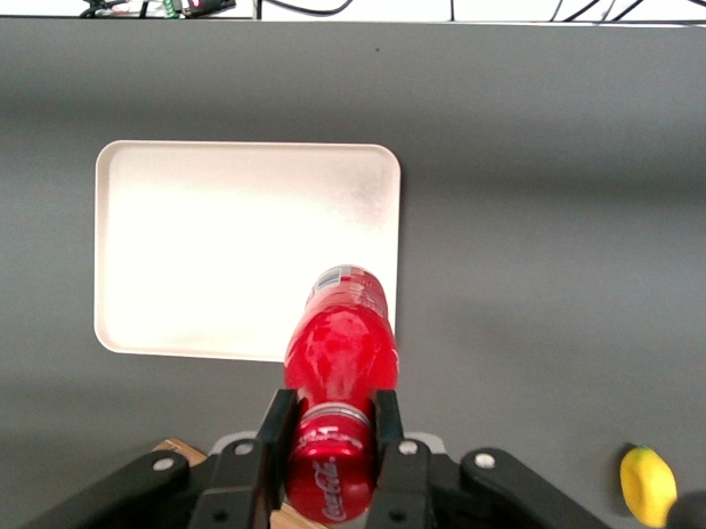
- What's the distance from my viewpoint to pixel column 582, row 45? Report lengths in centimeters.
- About 50.6 centimeters
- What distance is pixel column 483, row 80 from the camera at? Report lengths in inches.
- About 20.3 inches
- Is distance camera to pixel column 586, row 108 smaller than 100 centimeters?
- Yes
